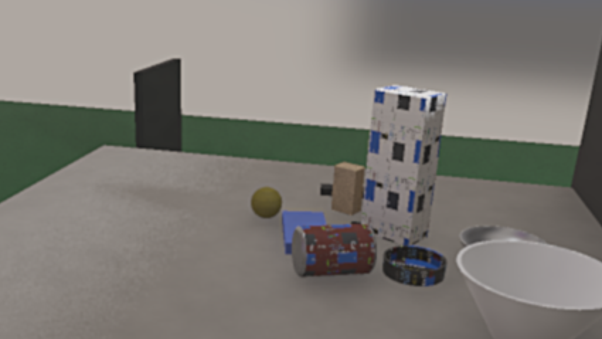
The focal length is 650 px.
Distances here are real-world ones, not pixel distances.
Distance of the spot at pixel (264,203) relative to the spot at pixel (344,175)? 163 mm
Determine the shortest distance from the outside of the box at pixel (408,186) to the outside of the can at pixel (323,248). 107 mm
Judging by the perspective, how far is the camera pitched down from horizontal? 16°
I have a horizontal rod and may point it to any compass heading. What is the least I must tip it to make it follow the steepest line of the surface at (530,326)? 59°
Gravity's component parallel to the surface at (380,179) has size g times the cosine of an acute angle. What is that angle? 0°
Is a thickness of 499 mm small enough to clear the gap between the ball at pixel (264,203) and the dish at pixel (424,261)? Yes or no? no
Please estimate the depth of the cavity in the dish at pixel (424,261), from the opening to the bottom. 21 mm
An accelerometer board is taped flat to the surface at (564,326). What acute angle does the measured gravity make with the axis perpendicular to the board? 59°
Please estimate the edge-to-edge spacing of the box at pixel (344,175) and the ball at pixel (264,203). 105 mm
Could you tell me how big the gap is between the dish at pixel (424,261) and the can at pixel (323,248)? 22 mm
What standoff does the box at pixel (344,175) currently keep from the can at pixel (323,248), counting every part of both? 203 mm
